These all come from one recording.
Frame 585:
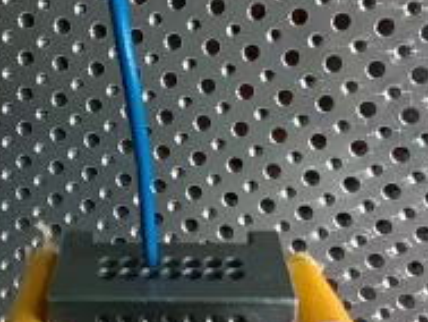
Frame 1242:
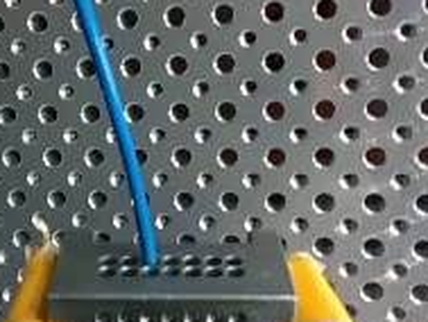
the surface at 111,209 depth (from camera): 31 centimeters
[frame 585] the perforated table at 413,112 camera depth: 34 centimeters
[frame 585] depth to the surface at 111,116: 37 centimeters
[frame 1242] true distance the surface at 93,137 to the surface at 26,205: 5 centimeters
